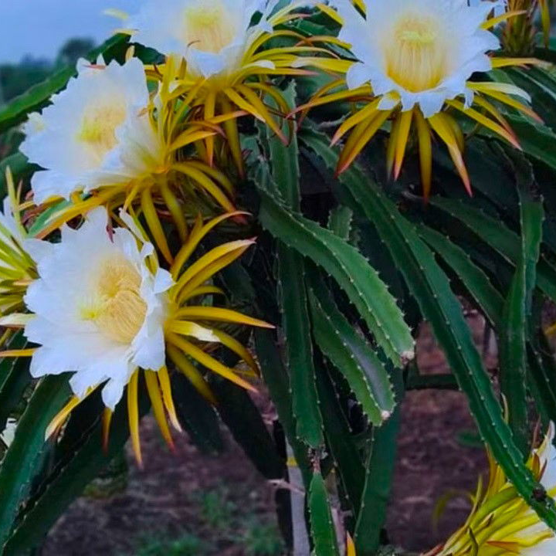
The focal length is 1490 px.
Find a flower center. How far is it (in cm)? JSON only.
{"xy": [117, 302], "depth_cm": 139.9}
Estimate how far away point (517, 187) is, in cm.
159.0
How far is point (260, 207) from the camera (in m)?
1.535
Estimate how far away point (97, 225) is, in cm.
141.0
